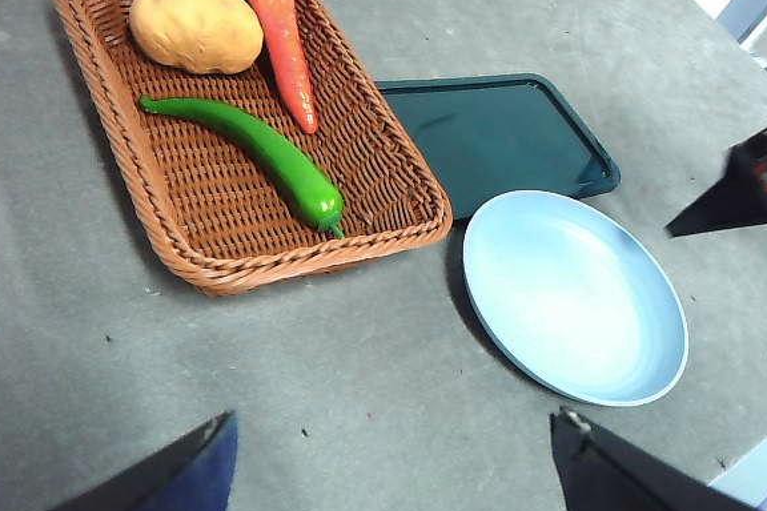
Q1. To drop the orange-yellow fruit @ [196, 28] out of the shot soonest, which way should the camera pan, left or right? Format: JSON
A1. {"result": "right"}

Q2. A person stands in front of the camera, facing it. Which of their hands, right or left, is farther from the pepper @ [248, 147]? Format: JSON
A2. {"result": "left"}

